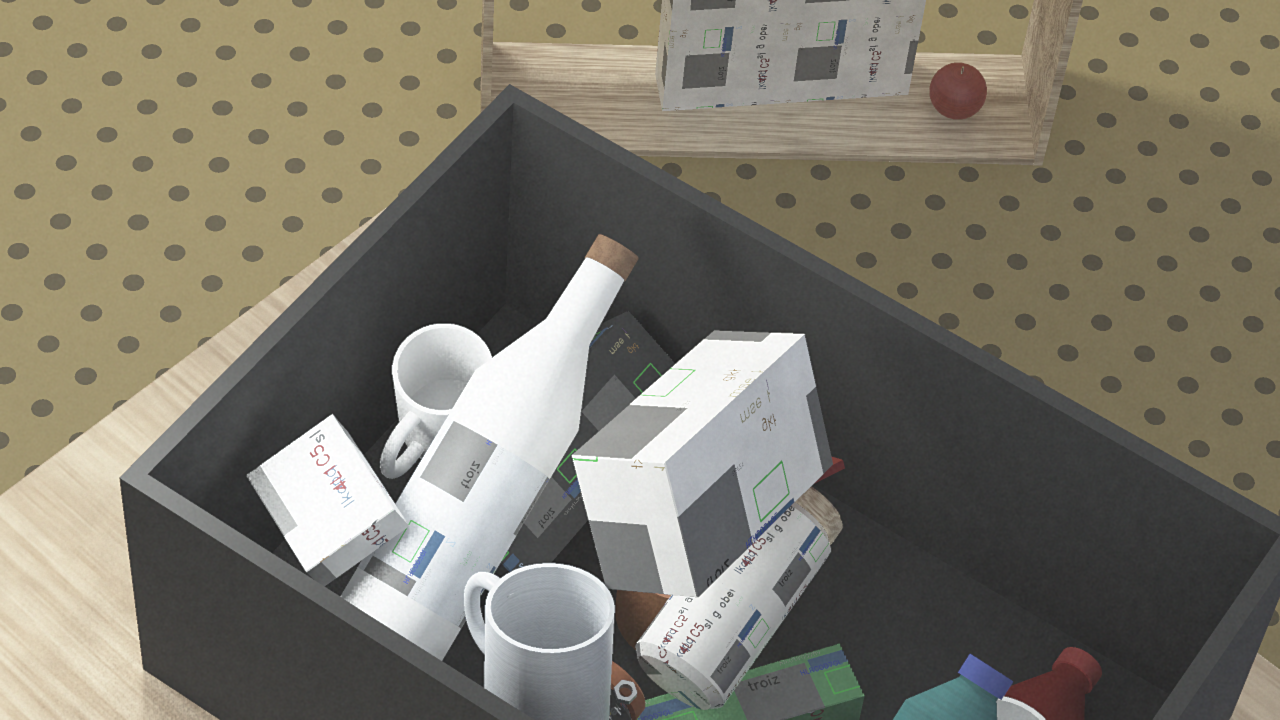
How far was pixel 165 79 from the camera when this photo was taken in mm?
3633

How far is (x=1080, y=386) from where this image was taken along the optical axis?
3.44 m

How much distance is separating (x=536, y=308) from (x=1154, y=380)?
4.435 feet

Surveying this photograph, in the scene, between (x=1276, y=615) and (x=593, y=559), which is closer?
(x=593, y=559)

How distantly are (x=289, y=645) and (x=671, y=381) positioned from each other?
282 millimetres

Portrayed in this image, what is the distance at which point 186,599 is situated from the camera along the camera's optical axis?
6.469ft

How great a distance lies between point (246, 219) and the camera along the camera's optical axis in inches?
138.44

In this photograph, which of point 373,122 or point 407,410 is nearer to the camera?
point 407,410

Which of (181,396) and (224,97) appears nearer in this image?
(181,396)

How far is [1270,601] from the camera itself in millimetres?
1964

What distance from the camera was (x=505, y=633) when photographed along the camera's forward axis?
1.94m

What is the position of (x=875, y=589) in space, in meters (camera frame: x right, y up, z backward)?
(0.160, -0.156, -2.155)

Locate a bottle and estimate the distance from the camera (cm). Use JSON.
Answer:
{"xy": [489, 464], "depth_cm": 198.5}

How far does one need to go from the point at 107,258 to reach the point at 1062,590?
1.63 metres

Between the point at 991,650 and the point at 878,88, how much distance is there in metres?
1.61

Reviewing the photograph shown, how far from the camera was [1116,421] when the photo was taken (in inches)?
134.64

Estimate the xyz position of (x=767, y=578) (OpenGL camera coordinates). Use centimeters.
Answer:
(8.0, -13.7, -199.4)

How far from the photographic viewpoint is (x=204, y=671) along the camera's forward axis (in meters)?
2.03
